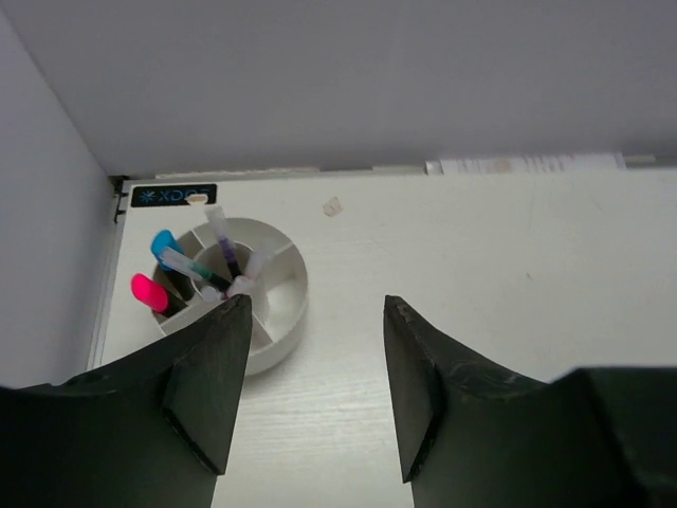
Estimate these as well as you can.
Input: Can you tell if the point at (591,352) is more than 10 in away from the camera? True or false?
Output: True
Input: How far is it from the point at (95,77) over to the point at (154,364) in inches? Number only.
Output: 19
Input: For the log: distance between the point at (188,25) and the point at (355,417) in inches? Number only.
Output: 17
Input: So how far away from us is the point at (627,157) in this picture in inches? Number only.
Output: 26
